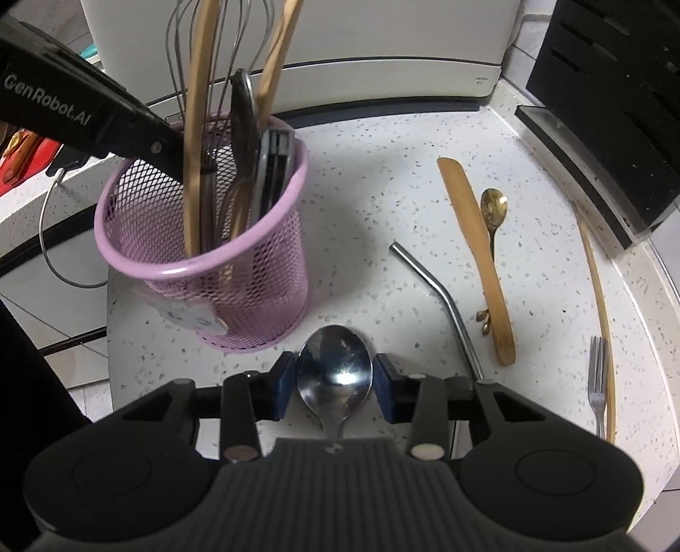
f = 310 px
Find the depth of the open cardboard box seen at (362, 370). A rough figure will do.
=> I can't see the open cardboard box here.
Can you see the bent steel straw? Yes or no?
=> Yes.
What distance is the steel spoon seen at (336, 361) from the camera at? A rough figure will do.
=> Roughly 147mm.
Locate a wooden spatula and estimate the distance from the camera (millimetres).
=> (476, 255), 204mm
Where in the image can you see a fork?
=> (597, 374)
